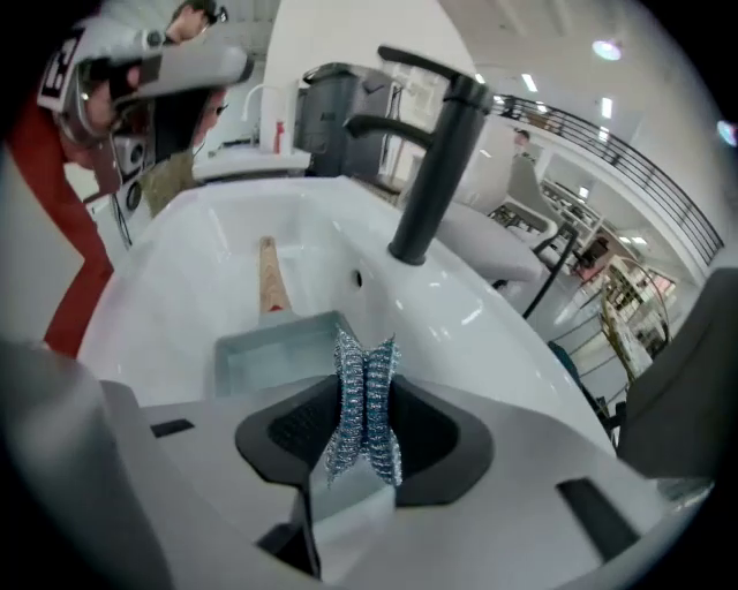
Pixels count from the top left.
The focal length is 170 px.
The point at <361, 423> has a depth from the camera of 9cm.
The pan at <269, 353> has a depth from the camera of 19cm.
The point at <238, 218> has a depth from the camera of 25cm.
